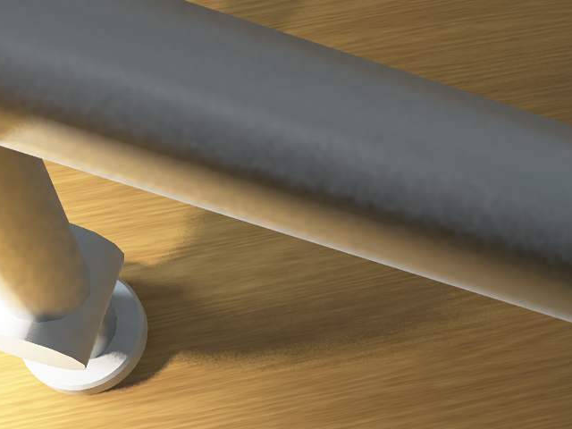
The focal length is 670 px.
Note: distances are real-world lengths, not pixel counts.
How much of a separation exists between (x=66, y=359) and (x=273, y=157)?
0.416 m

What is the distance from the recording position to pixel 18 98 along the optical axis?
0.235 meters

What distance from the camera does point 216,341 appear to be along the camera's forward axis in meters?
0.733

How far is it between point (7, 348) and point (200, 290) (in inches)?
8.87

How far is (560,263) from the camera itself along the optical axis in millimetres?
248

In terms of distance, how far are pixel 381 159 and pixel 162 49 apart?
0.086 meters

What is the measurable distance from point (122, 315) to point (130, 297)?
22 millimetres

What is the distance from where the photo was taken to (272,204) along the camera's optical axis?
0.820 ft

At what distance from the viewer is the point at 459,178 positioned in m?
0.241

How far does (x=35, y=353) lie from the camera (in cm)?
58.8

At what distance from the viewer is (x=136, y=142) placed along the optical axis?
0.785 feet

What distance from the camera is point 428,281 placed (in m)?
0.770

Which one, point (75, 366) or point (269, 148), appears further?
point (75, 366)

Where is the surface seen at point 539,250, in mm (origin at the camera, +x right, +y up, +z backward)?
(92, -13, -247)

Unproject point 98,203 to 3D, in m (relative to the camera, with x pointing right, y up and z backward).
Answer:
(-0.226, 0.013, -0.802)

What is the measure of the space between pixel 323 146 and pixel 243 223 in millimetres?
563

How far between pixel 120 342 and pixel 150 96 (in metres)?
0.509

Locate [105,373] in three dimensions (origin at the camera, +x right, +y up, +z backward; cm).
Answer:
(-18.5, -16.2, -68.0)

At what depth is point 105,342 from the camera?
67.8 centimetres
